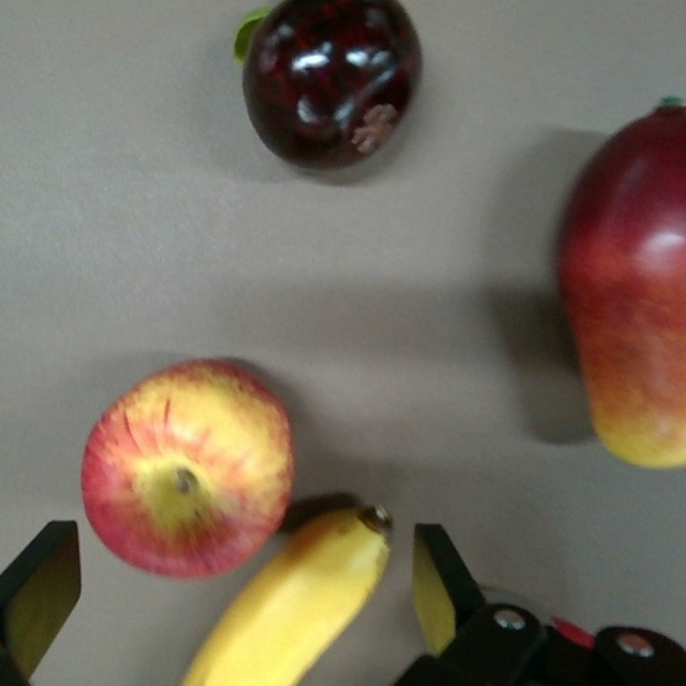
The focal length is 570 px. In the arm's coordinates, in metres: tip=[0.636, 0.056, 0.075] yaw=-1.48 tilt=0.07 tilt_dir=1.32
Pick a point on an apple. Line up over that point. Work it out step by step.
Apple: at (186, 466)
Spot straight below the gripper: (253, 529)
Gap right in the image ~ -0.020 m
Gap up in the image ~ 0.021 m
Image right, in the arm's axes = (cos(yaw), sin(yaw)) = (cos(-1.48), sin(-1.48)) = (0.091, -0.996)
Image up, in the arm's axes = (-sin(yaw), cos(yaw)) = (0.996, 0.091)
Move = gap right * image right + gap up * image up = -0.020 * (0.091, -0.996) + 0.021 * (0.996, 0.091) = (0.019, 0.022) m
New position = tip + move = (0.636, 0.056) + (0.019, 0.022) = (0.655, 0.078) m
Length of the move = sqrt(0.019**2 + 0.022**2) = 0.029 m
Lined up before the move (within 0.02 m)? 0.029 >= 0.02, so no
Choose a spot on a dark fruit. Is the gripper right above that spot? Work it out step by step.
Dark fruit: at (329, 71)
Spot straight below the gripper: (253, 529)
Gap right in the image ~ 0.026 m
Gap up in the image ~ 0.145 m
Image right, in the arm's axes = (cos(yaw), sin(yaw)) = (cos(-1.48), sin(-1.48)) = (0.091, -0.996)
Image up, in the arm's axes = (-sin(yaw), cos(yaw)) = (0.996, 0.091)
Move = gap right * image right + gap up * image up = 0.026 * (0.091, -0.996) + 0.145 * (0.996, 0.091) = (0.147, -0.013) m
New position = tip + move = (0.636, 0.056) + (0.147, -0.013) = (0.783, 0.043) m
Length of the move = sqrt(0.147**2 + (-0.013)**2) = 0.148 m
Lined up (within 0.02 m)? 0.148 >= 0.02, so no
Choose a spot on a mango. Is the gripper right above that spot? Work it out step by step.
Mango: at (658, 285)
Spot straight below the gripper: (253, 529)
Gap right in the image ~ 0.126 m
Gap up in the image ~ 0.077 m
Image right, in the arm's axes = (cos(yaw), sin(yaw)) = (cos(-1.48), sin(-1.48)) = (0.091, -0.996)
Image up, in the arm's axes = (-sin(yaw), cos(yaw)) = (0.996, 0.091)
Move = gap right * image right + gap up * image up = 0.126 * (0.091, -0.996) + 0.077 * (0.996, 0.091) = (0.088, -0.118) m
New position = tip + move = (0.636, 0.056) + (0.088, -0.118) = (0.724, -0.062) m
Length of the move = sqrt(0.088**2 + (-0.118)**2) = 0.147 m
Lined up (within 0.02 m)? 0.147 >= 0.02, so no
